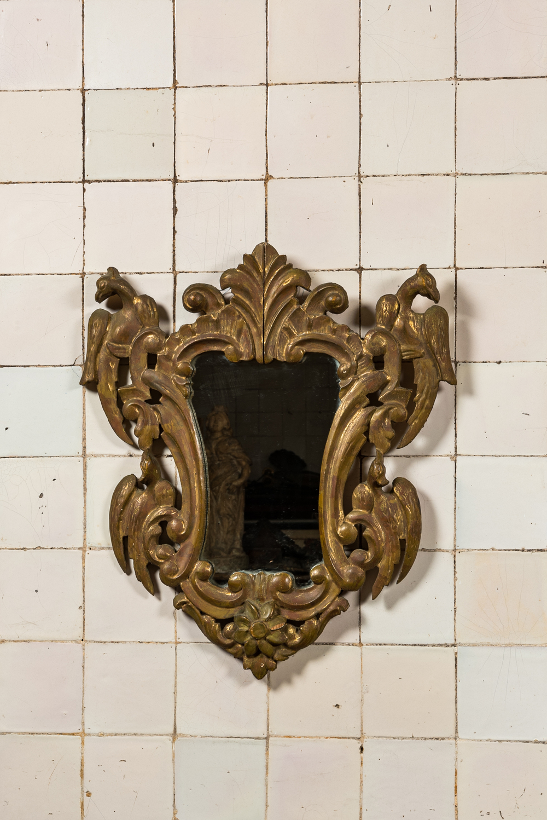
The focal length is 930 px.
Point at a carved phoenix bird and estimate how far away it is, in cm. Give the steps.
Location: (418, 342)
Edge pixels: (418, 432), (420, 265)
Span in pixels = sqrt((420 - 418)^2 + (432 - 265)^2) = 167 px
Actual span ≈ 23.5 cm
Depth = focal length * actual span / span in pixels = 930 * 23.5 / 167 = 130.9 cm
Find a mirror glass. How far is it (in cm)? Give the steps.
Location: (263, 458)
Edge pixels: (262, 568), (265, 365)
Span in pixels = sqrt((265 - 262)^2 + (568 - 365)^2) = 203 px
Actual span ≈ 28.5 cm
Depth = focal length * actual span / span in pixels = 930 * 28.5 / 203 = 130.6 cm
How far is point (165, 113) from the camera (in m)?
1.361
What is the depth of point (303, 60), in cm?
134.3
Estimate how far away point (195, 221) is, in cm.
136.0
